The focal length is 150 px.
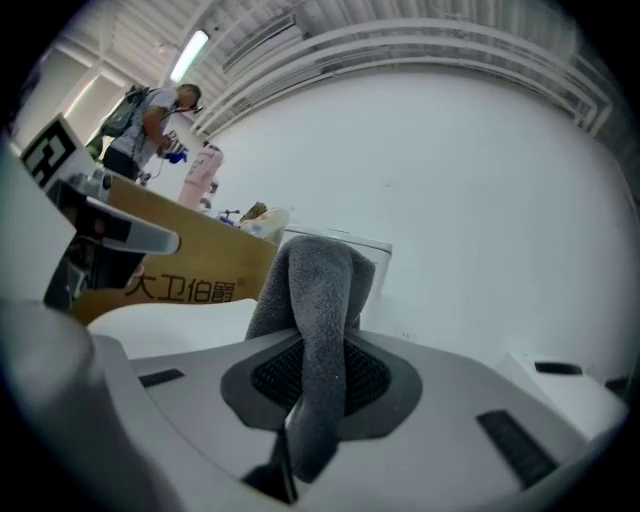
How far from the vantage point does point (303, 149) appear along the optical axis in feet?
2.98

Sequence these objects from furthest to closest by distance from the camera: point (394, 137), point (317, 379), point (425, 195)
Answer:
point (394, 137) > point (425, 195) > point (317, 379)

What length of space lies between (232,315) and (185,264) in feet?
0.66

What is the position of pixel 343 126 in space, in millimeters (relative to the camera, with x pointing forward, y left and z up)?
(818, -136, 837)

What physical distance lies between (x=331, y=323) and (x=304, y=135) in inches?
50.04

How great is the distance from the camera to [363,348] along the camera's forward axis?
0.232 feet

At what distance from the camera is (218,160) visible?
1.321ft

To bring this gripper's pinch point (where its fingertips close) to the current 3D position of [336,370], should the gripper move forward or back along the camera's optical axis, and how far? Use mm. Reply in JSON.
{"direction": "back", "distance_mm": 29}

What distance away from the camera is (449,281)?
0.44m

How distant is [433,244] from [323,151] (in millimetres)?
795

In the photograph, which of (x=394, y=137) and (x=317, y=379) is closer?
(x=317, y=379)

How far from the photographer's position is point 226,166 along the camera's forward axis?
1.43 meters

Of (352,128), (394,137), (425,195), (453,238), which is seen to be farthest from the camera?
(352,128)

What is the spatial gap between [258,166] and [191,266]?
1.07 metres

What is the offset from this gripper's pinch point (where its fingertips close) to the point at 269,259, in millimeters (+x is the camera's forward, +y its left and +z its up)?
(516, 219, 30)

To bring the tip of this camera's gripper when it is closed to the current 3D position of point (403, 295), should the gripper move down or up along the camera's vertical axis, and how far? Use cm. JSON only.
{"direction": "down", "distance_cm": 9.8}

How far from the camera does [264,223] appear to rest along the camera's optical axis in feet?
2.00

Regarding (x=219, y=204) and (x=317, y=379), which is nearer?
(x=317, y=379)

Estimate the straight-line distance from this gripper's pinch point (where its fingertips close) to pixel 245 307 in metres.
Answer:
0.37

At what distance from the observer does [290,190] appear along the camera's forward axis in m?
0.86

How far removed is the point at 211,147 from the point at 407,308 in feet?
2.94

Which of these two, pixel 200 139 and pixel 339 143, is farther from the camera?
pixel 200 139

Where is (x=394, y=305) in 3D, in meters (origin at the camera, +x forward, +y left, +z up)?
(0.505, -0.261, -0.187)

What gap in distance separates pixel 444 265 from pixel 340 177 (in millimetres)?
621

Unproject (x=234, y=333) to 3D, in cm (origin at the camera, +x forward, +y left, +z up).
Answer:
(27.7, 18.9, -17.1)

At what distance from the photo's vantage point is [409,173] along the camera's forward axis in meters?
0.59

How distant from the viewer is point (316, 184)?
78.6 centimetres
